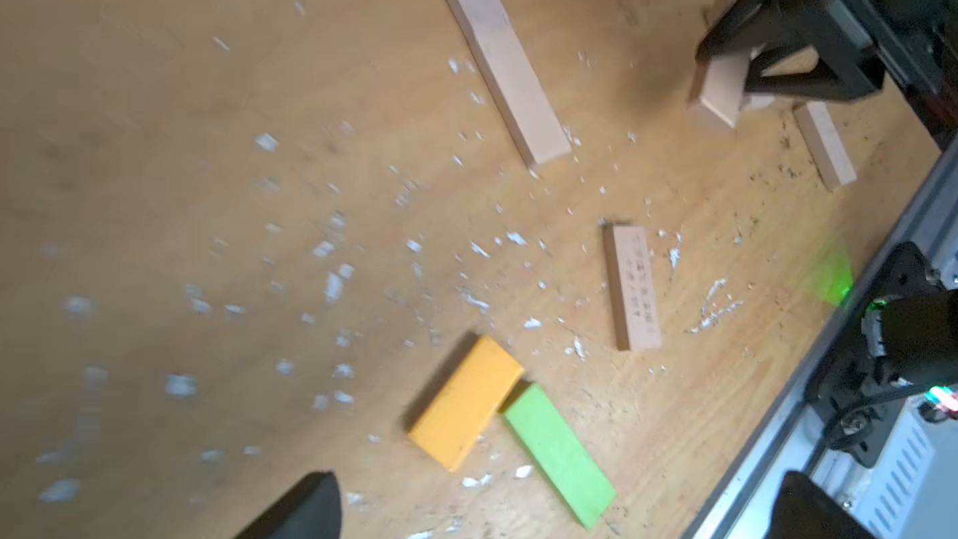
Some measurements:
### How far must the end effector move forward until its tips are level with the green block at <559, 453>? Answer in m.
0.110

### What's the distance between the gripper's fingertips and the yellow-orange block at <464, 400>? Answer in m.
0.147

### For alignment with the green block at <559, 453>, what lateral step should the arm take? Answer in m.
right 0.008

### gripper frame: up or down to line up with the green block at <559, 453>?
down

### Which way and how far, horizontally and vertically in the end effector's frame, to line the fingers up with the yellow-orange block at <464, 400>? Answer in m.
left 0.042, then down 0.087

